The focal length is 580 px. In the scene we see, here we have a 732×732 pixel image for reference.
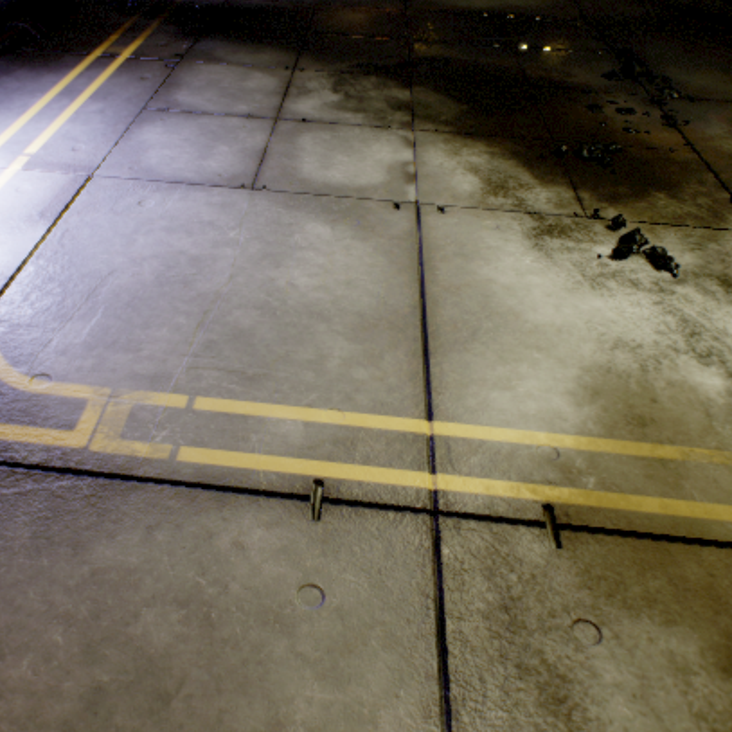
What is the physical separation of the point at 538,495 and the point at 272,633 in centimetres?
78

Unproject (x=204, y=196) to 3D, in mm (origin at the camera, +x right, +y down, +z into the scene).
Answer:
(-726, -759, 2445)

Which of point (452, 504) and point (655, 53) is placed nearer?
point (452, 504)

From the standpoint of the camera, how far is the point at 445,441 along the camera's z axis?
5.63 ft

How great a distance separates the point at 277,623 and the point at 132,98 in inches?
116

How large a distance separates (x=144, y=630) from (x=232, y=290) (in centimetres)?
115

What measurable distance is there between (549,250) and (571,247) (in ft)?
0.34

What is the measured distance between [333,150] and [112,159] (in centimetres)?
109

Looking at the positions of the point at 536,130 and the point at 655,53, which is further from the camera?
the point at 655,53

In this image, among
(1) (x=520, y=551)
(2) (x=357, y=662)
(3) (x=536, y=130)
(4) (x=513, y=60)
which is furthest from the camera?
(4) (x=513, y=60)

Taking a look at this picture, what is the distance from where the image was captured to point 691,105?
3.58m

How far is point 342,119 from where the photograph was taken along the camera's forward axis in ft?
10.1

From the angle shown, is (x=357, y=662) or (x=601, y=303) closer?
(x=357, y=662)

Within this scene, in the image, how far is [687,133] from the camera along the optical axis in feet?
10.8

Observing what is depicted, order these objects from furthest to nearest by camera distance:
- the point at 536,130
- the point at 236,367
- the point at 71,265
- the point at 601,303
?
the point at 536,130, the point at 601,303, the point at 71,265, the point at 236,367

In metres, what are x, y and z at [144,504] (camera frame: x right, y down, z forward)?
(-0.57, 0.35, 1.48)

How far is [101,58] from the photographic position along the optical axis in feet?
11.2

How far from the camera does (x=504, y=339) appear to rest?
6.65 ft

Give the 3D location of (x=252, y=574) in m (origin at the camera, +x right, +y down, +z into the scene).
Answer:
(-0.27, 0.49, 1.40)

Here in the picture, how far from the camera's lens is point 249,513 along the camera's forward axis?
1498mm

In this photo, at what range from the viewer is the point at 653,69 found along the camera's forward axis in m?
3.98

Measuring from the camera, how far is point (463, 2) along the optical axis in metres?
4.82

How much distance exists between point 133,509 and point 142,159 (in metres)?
1.86
